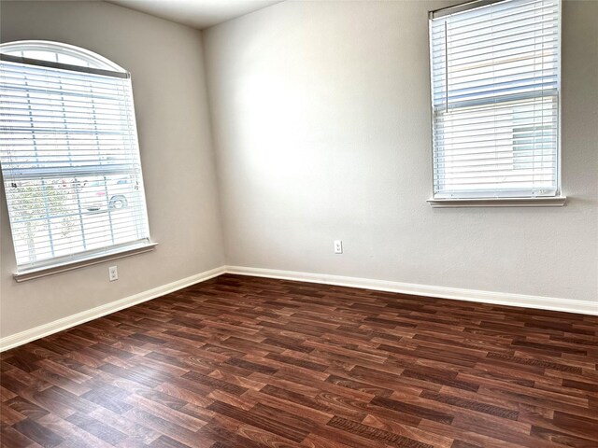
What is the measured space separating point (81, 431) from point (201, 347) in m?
0.91

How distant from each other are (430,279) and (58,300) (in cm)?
290

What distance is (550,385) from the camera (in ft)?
6.74

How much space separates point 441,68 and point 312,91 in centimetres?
111

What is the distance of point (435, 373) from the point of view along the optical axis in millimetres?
2227

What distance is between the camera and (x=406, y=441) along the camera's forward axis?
5.62 feet

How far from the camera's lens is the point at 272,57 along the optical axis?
3.95m

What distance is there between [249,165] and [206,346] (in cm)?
208

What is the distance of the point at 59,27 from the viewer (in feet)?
10.5

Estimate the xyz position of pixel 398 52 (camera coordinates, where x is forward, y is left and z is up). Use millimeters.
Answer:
(3293, -766, 1320)

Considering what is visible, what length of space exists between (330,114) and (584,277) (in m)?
2.27

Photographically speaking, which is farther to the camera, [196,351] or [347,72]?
[347,72]

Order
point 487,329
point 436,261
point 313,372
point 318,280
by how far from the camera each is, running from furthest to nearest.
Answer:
point 318,280, point 436,261, point 487,329, point 313,372

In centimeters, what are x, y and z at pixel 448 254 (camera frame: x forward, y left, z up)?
(335, -117, -24)

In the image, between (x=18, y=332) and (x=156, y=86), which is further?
(x=156, y=86)

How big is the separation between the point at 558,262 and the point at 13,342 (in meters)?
3.82

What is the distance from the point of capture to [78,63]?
3.38m

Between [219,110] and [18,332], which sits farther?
[219,110]

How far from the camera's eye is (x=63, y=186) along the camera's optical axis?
3.26 meters

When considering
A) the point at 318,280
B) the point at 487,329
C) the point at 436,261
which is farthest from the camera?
the point at 318,280

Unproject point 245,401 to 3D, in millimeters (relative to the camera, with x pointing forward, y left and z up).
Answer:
(2086, 262, -868)

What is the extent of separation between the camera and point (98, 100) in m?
3.50

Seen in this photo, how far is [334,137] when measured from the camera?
371 centimetres
